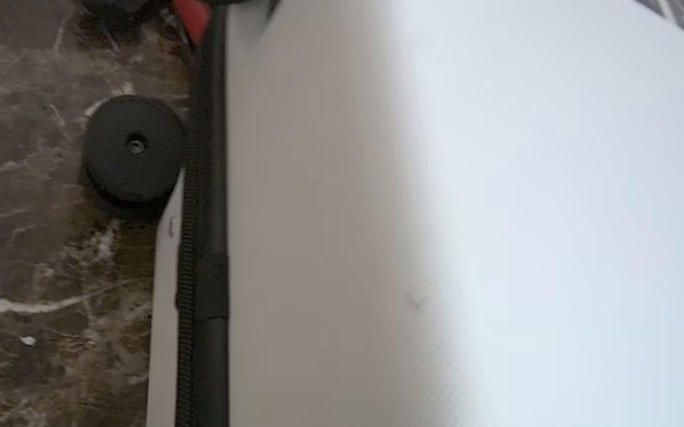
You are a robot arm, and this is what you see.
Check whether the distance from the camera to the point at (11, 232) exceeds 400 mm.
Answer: no
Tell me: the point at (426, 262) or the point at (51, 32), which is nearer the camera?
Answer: That would be the point at (426, 262).
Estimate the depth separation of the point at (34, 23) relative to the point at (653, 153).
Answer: The point at (34, 23) is 157 mm farther back.
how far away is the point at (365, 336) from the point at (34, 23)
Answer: Estimated: 331 mm.
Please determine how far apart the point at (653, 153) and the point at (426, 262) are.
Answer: approx 88 mm
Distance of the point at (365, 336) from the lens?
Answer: Depth: 100 mm.
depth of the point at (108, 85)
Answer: Around 324 mm.
